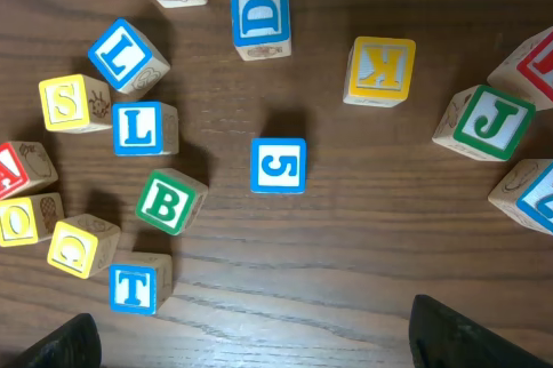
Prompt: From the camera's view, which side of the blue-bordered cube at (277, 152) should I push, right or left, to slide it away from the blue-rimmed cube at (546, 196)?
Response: Right.

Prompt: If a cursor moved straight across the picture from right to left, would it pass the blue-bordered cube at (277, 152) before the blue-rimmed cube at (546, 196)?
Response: No.

